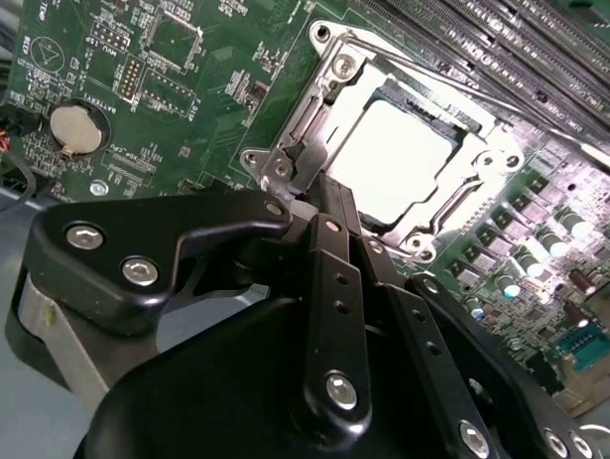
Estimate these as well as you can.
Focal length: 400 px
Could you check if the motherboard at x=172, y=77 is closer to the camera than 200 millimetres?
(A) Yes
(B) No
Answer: A
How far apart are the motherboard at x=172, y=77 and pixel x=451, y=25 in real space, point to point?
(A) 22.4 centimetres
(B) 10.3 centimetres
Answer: B
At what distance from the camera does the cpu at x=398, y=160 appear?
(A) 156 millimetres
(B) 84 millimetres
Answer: A
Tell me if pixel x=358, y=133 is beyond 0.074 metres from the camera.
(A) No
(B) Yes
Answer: B
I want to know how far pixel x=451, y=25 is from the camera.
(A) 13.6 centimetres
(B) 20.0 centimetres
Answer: A
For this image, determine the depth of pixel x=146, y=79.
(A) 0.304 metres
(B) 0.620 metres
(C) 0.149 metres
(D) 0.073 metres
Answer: C
